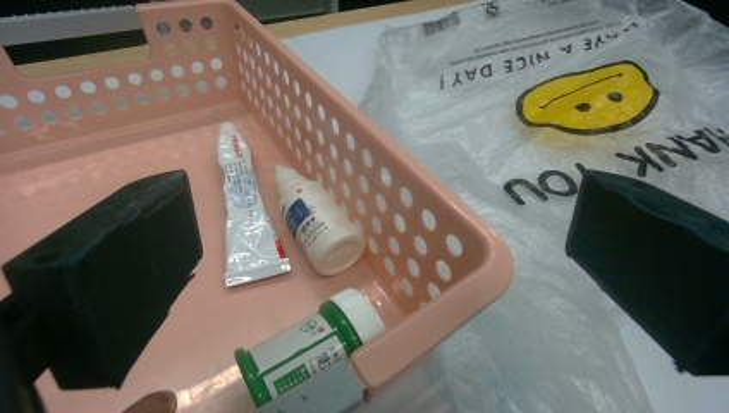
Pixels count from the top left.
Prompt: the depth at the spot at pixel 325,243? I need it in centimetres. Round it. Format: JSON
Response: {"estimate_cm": 19}

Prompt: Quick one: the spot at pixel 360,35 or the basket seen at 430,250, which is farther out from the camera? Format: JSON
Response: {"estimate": "spot at pixel 360,35"}

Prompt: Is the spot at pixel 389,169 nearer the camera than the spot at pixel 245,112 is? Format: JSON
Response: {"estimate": true}

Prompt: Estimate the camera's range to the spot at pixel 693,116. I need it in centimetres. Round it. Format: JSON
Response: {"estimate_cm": 34}

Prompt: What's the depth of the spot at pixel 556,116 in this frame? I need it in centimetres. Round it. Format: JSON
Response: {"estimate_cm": 33}

